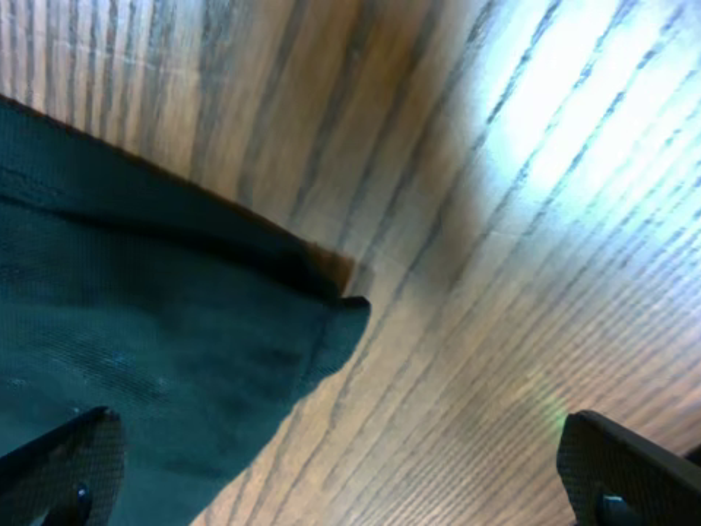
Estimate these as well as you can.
Question: What is the distance between the camera and the point at (205, 94)?
Answer: approx. 0.088 metres

Question: What's the camera depth reading for the point at (187, 224)?
Answer: approx. 0.106 metres

Question: Please verify whether the lens is less than 0.1 metres from the point at (574, 398).
Answer: no

